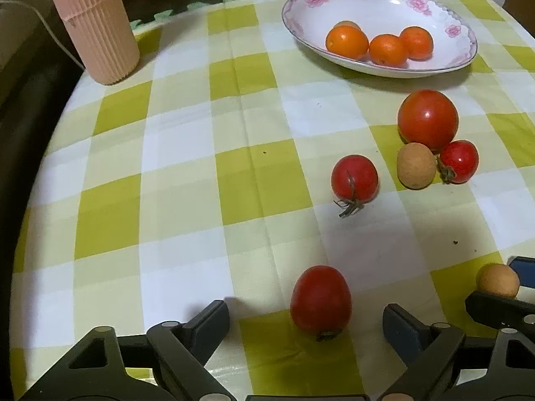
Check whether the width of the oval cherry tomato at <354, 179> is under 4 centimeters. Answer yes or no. yes
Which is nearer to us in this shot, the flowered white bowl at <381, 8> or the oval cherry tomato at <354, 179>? the oval cherry tomato
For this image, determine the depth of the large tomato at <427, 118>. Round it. 18 centimeters
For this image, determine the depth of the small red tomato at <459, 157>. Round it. 18 centimeters
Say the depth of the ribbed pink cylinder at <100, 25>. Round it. 17 centimeters
